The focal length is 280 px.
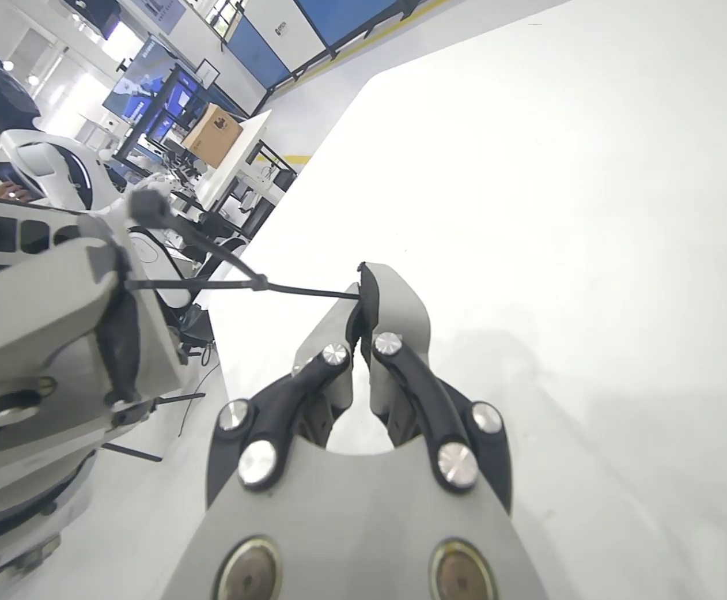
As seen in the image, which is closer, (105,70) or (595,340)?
(595,340)

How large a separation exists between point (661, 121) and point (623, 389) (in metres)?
0.172

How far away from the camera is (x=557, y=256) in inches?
6.56

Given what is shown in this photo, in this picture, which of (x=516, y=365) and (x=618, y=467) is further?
(x=516, y=365)

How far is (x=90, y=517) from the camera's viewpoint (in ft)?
7.701

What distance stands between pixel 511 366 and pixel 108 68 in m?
5.982

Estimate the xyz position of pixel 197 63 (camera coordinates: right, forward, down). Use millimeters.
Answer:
(-2410, 3592, -3469)

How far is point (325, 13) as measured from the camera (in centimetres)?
245.2

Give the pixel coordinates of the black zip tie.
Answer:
[324, 294]

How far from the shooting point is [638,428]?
0.392 feet

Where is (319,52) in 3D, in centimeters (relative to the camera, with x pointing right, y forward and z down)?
(-51.9, 296.7, -302.1)

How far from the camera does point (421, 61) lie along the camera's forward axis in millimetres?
382

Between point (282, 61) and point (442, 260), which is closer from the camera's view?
point (442, 260)

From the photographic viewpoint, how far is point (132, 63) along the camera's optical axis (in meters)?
3.116

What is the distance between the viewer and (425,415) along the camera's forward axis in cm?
6.9

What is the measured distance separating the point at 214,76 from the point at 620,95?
5.233 m

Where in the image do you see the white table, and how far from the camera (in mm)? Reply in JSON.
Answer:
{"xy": [540, 168], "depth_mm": 196}

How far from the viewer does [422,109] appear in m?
0.329

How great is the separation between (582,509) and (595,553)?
1.5 centimetres
